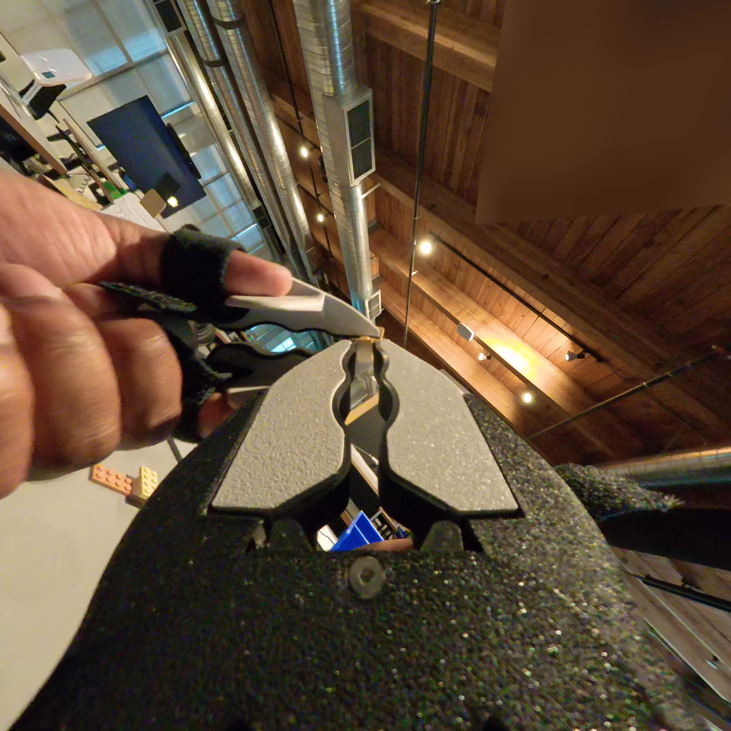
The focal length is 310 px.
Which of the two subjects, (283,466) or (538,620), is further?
(283,466)

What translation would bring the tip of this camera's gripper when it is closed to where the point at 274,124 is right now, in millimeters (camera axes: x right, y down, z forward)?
(-1328, -3517, 4340)

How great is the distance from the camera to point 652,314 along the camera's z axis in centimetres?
245.1

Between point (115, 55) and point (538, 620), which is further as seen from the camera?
point (115, 55)

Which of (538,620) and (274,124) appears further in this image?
(274,124)

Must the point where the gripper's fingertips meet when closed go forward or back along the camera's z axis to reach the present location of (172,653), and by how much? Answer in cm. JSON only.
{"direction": "back", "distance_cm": 10.2}

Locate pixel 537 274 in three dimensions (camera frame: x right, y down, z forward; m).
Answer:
(1.543, -0.814, 2.748)

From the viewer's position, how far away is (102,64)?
14.850ft

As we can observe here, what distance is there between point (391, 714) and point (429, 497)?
0.03 meters

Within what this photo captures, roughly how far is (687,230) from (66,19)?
24.634 ft

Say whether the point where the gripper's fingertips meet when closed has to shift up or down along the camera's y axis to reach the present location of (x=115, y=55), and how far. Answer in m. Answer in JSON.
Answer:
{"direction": "up", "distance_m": 4.598}

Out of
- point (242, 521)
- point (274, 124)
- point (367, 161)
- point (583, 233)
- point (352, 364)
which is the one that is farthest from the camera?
point (274, 124)

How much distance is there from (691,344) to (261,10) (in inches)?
220.24

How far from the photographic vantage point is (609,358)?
3.02 meters

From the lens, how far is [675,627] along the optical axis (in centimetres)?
477.6

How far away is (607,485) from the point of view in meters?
0.10

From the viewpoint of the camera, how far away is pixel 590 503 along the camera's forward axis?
10.2cm

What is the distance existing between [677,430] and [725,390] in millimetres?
919

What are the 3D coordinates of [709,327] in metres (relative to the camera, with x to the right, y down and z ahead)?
(2.477, -0.270, 2.206)

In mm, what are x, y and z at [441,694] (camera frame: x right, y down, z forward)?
(10, 42, 39)

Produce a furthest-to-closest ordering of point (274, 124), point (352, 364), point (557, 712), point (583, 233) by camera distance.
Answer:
point (274, 124) → point (583, 233) → point (352, 364) → point (557, 712)

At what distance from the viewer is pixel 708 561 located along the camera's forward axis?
2.15m

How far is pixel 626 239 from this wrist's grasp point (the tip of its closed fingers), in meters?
3.00

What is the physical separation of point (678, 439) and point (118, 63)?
343.46 inches

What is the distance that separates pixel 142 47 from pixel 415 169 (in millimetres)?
4934

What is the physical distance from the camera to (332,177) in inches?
129.74

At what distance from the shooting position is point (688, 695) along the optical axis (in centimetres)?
435.2
